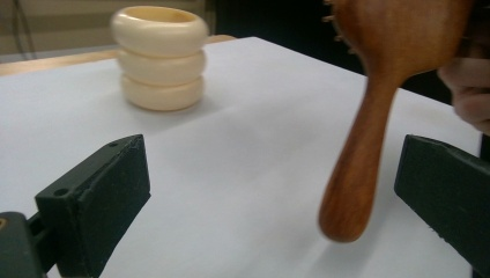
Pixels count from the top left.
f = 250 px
Question: What's the biggest dimension of the brush handle seen at (346, 207), in cm?
Answer: 9.4 cm or so.

Question: With the gripper opened to 1 cm, will the brush handle seen at (346, 207) fit between the fingers?
Answer: No

Question: Depth reading at the brush handle seen at (346, 207), in cm?
Answer: I'd estimate 13.6 cm.

